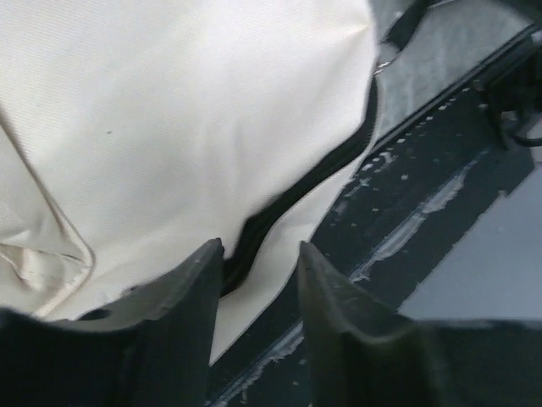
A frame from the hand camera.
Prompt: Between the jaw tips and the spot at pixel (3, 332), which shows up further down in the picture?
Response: The spot at pixel (3, 332).

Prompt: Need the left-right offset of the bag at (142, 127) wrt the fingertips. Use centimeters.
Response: 5.7 centimeters to the left.

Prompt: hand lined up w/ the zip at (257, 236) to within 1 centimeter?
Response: No.

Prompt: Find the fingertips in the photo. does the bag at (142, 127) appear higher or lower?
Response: Higher.

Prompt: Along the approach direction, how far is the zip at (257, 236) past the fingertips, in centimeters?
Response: 2.2 centimeters.

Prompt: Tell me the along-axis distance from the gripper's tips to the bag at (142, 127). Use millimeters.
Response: 56 millimeters.

